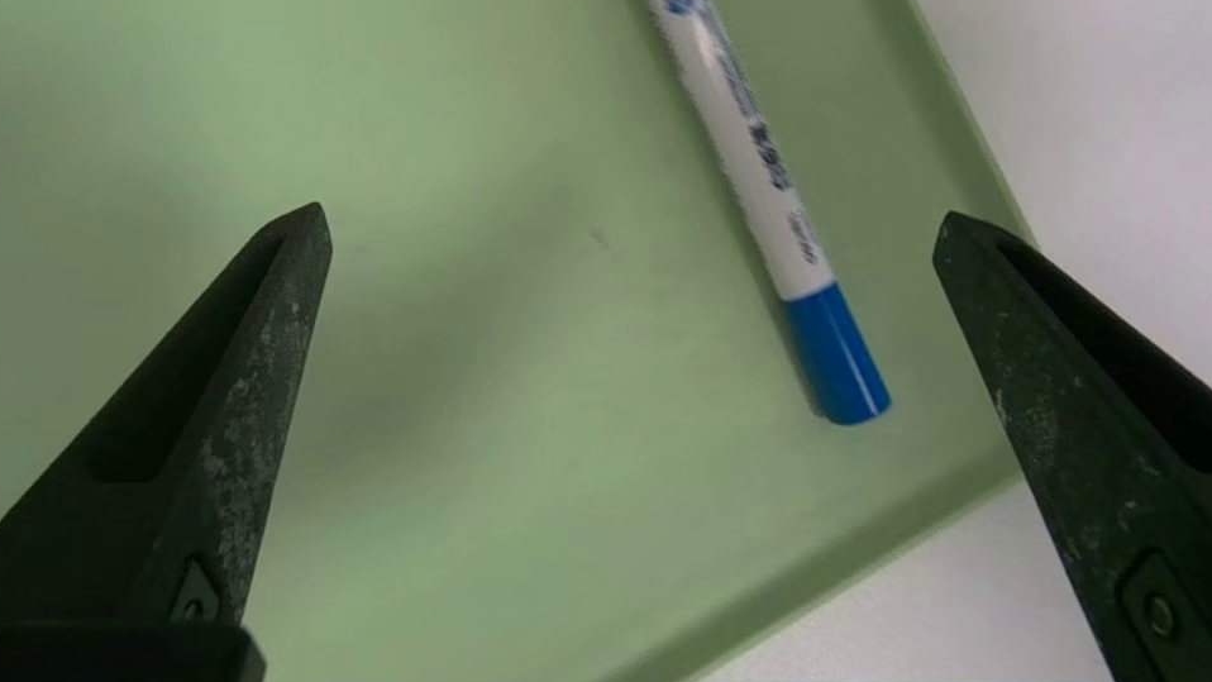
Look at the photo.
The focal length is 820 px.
[request] Can you tell how far the green tray is from the camera in centimetres?
[reply] 21 centimeters
[request] Does a 4 centimeters opening suffice to grasp the blue cap across its width?
[reply] yes
[request] Compute the real length of the blue cap. I need it in centimetres.
[reply] 4 centimeters
[request] Quick one: depth of the blue cap in centimetres?
[reply] 22 centimeters
